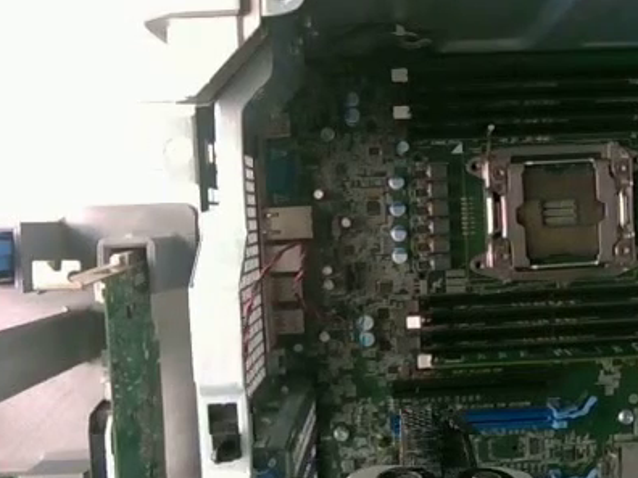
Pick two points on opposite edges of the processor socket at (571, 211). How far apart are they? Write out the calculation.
Real size ≈ 8.4 cm
Opposite edges: (487, 214), (633, 209)
Size in the image = √((633 − 487)² + (214 − 209)²) = 146 px
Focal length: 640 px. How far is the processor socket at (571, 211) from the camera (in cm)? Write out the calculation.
Distance from the camera = focal length × real size ÷ size in the image = 640 × 8.4 ÷ 146 = 36.8 cm
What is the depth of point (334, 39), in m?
0.31
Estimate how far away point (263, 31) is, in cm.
21.6
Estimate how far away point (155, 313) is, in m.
0.37
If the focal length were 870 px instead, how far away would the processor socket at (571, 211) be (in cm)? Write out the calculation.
Distance from the camera = focal length × real size ÷ size in the image = 870 × 8.4 ÷ 146 = 50.1 cm
